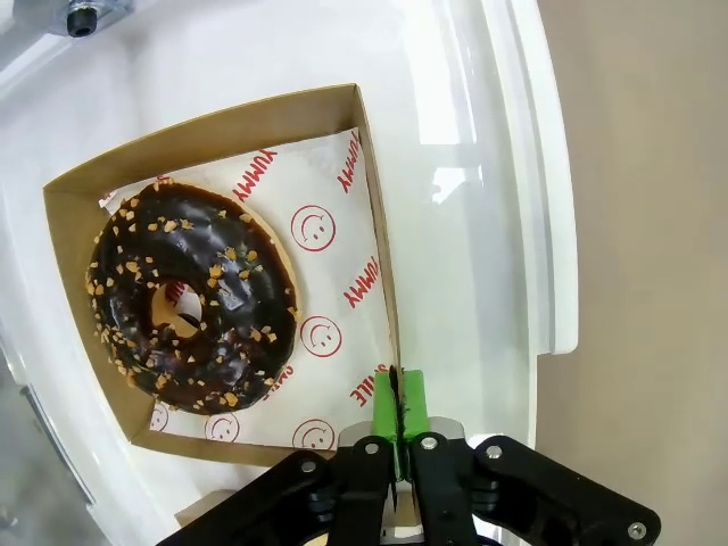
Q: Determine the distance from the spot at (448, 461) to the spot at (448, 102). Report lengths in mm. Answer in JSON.
A: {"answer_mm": 117}
Q: Determine the distance from the spot at (337, 349) to the spot at (478, 344). Report lengths in mm. Answer in JSON.
A: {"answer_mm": 57}
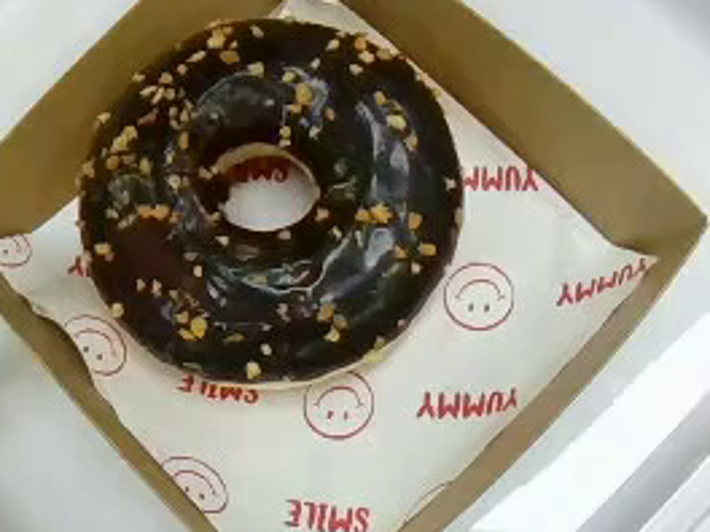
Q: Determine the distance from the spot at (356, 205) to the spot at (399, 116). Report lengths in mm. Answer in JSON.
A: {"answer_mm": 24}
Q: Determine the distance from the spot at (377, 318) to the spot at (256, 141). Report lengths in mm. Answer in JSON.
A: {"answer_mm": 53}
